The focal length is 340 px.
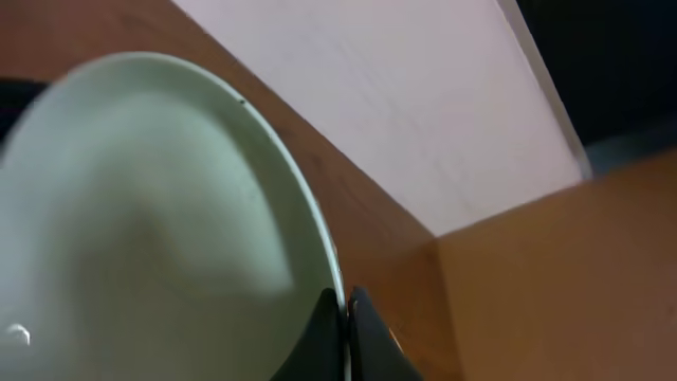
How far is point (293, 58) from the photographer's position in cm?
55.0

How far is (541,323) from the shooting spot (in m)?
0.634

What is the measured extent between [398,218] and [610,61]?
1.596ft

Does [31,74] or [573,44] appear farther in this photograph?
[573,44]

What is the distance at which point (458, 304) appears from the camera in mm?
754

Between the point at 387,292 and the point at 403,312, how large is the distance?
0.052 m

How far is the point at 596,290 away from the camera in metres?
0.611

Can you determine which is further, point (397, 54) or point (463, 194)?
point (463, 194)

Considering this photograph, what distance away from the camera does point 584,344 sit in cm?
57.8

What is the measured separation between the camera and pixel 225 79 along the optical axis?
51.6 centimetres

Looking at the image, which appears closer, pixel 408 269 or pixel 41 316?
pixel 41 316

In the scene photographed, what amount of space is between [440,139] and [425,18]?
0.240 metres

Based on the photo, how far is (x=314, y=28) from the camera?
1.684 feet

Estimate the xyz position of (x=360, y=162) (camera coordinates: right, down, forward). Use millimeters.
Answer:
(52, -56, 722)

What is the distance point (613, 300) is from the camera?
58.8 centimetres

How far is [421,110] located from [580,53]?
28.3 cm

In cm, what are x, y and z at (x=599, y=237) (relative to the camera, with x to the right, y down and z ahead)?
(51.0, 9.4, 65.7)

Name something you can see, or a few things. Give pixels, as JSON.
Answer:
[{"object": "plate", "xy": [148, 221]}]
